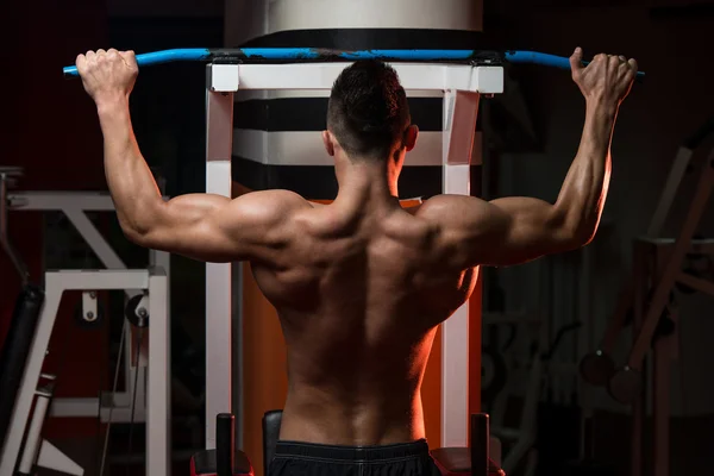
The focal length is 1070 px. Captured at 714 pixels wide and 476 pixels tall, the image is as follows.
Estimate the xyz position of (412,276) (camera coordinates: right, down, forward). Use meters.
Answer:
(0.11, 0.08, 2.17)

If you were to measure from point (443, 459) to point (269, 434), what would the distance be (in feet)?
1.37

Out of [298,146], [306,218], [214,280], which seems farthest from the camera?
[298,146]

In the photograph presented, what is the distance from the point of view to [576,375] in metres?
5.25

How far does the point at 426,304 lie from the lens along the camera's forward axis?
222 cm

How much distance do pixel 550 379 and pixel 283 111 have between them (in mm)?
2552

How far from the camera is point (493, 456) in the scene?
3330 millimetres

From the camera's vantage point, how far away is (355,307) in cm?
217

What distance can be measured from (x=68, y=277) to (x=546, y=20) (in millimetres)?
2593

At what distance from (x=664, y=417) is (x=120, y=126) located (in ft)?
9.45

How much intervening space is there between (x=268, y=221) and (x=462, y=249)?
400mm

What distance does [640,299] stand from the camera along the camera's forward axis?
4375 millimetres

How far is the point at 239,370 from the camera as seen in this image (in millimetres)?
3879

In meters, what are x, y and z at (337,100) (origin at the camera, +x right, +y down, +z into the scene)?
(-0.04, -0.28, 2.14)

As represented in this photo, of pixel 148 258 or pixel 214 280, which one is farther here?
pixel 148 258

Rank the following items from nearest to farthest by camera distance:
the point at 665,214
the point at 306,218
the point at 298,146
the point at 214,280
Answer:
the point at 306,218, the point at 214,280, the point at 298,146, the point at 665,214

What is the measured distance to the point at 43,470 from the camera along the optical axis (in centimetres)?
493

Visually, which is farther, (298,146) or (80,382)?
(80,382)

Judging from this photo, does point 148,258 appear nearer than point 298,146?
No

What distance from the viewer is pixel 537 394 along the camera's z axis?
511 centimetres

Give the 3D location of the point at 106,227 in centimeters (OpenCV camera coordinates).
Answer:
(-116, -5, 493)

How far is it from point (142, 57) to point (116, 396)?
251 centimetres

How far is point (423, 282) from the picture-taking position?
2182mm
